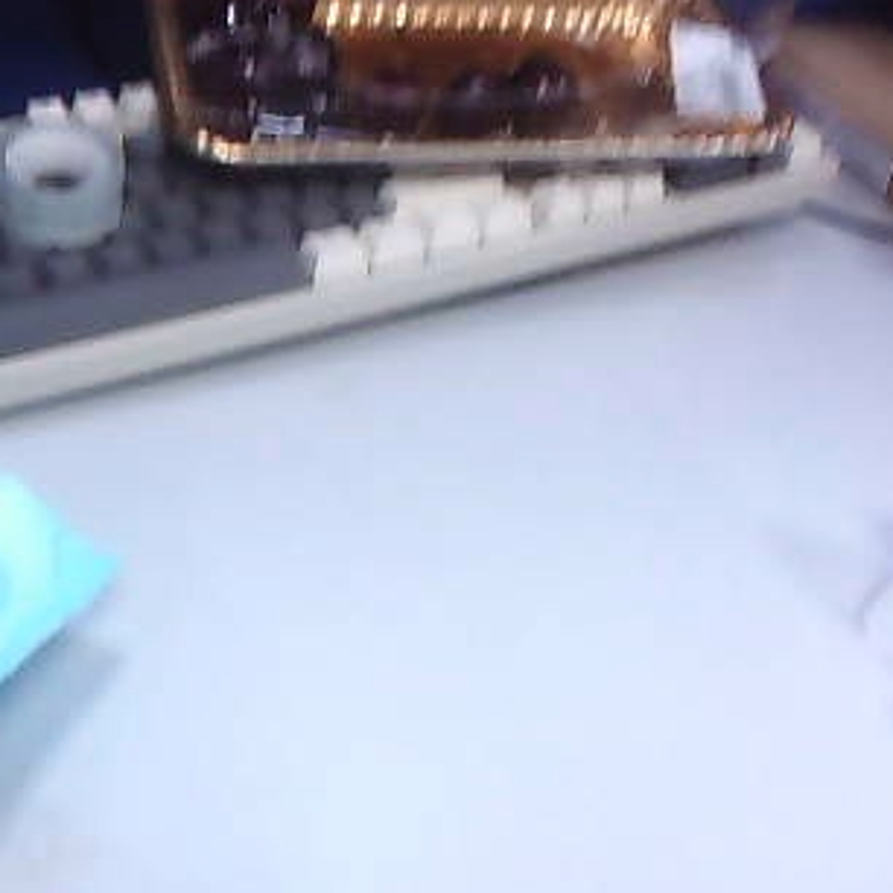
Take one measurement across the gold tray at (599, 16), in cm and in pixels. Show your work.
Real size ≈ 20.6 cm
Opposite edges: (156, 58), (669, 58)
Size in the image = 669 - 156 = 513 px
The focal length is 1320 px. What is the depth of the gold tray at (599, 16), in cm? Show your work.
Depth = focal length × real size / size in the image = 1320 × 20.6 / 513 = 53.0 cm
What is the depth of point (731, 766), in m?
0.341
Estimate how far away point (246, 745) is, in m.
0.339
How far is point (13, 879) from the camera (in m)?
0.305
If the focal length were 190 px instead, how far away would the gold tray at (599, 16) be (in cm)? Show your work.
Depth = focal length × real size / size in the image = 190 × 20.6 / 513 = 7.6 cm
